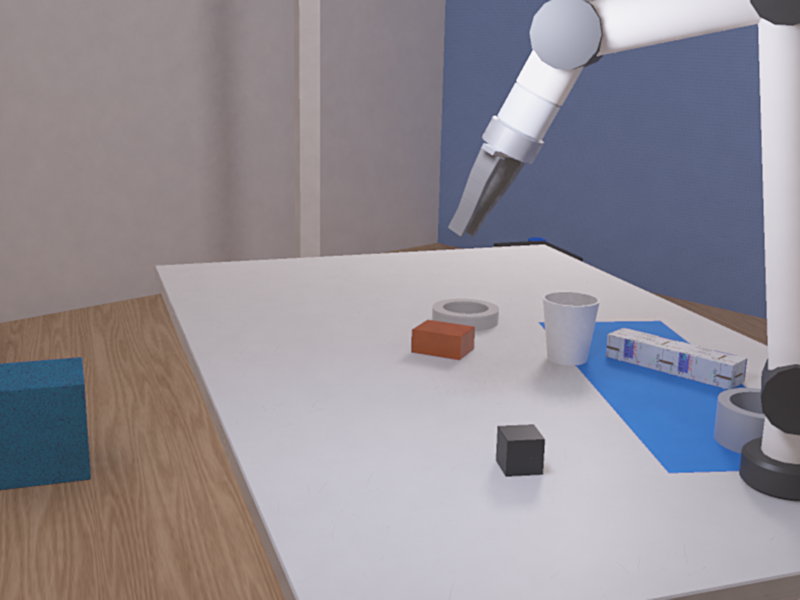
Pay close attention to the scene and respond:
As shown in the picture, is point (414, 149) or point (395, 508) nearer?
point (395, 508)

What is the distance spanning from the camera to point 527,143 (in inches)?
41.66

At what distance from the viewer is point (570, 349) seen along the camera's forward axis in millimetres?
1419

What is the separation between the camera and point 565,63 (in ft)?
3.34

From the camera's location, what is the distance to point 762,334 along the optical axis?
4.21 m

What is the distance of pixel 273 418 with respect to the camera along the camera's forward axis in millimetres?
1213

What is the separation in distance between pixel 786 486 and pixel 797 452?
0.04 metres

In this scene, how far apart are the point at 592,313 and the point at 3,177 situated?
10.717ft

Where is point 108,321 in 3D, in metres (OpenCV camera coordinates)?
(-1.235, 0.091, 4.195)

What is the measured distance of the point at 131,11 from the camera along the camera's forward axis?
4.26 metres

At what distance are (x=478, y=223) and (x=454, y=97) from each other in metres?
4.59

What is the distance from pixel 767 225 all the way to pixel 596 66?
4.07m

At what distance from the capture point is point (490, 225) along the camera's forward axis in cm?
555.8

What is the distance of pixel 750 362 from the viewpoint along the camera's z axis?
1.46 metres

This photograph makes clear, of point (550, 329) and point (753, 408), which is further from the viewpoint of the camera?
point (550, 329)

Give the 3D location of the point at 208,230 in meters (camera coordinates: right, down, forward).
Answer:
(-0.920, -0.334, 4.757)

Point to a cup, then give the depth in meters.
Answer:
(569,326), 1.406 meters

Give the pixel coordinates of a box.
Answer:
(677, 358)

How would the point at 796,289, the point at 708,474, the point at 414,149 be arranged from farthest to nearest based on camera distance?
the point at 414,149
the point at 708,474
the point at 796,289
